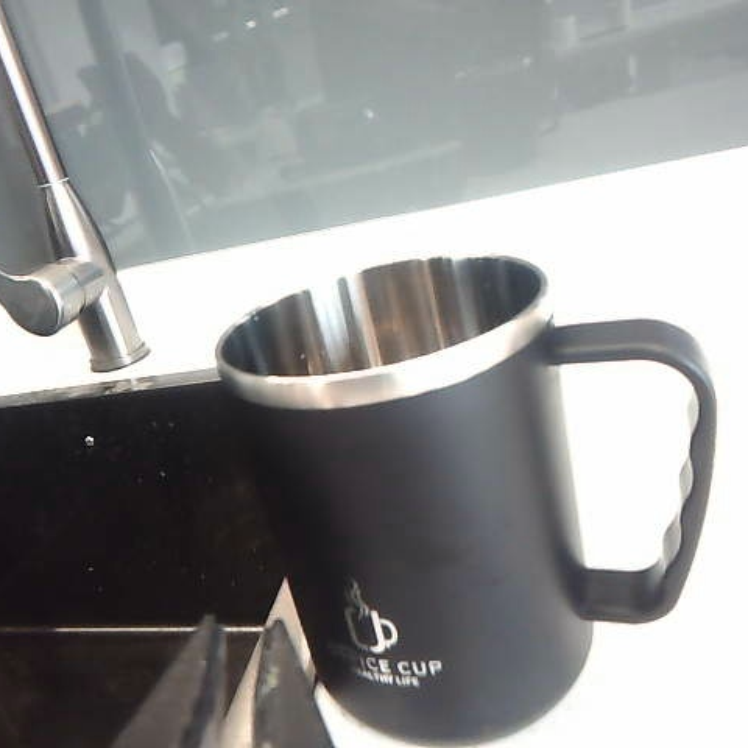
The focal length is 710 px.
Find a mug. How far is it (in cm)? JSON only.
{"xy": [430, 516], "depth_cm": 15.3}
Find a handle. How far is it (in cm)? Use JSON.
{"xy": [700, 483], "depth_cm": 15.3}
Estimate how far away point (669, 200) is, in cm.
47.7
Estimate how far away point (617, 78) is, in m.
0.470
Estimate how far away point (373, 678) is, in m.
0.178
